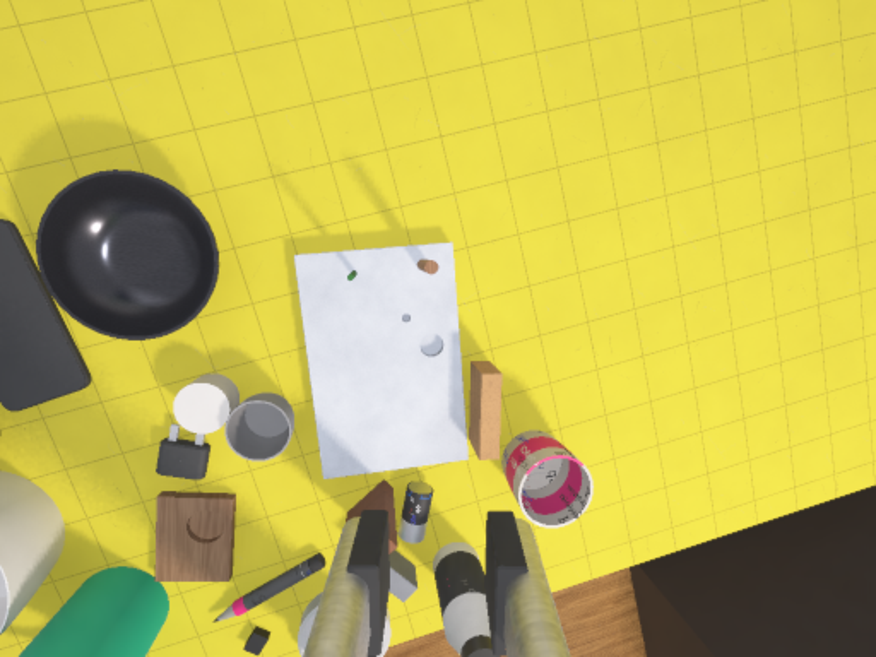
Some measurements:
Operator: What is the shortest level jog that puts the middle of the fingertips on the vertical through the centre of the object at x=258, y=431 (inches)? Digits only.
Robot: 5
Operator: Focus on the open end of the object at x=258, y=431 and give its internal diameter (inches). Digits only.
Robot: 2
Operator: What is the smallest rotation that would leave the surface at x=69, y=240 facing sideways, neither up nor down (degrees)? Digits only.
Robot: 34
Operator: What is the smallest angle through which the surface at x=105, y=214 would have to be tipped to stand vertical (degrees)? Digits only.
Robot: 49
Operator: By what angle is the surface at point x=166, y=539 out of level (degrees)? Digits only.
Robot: 0
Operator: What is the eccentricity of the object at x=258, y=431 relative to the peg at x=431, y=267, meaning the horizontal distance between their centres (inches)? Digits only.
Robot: 8
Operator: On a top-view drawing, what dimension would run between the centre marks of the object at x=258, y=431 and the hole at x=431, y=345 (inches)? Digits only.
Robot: 6
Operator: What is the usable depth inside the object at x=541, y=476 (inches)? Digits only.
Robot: 2
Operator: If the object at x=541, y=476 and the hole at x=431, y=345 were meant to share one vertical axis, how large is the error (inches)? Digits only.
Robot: 6
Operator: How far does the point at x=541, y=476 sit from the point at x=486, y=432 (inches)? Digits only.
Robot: 4
